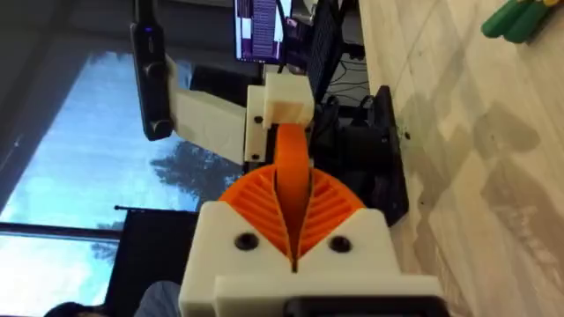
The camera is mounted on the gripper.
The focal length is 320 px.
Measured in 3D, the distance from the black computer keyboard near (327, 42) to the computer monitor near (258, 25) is one hundred four centimetres.
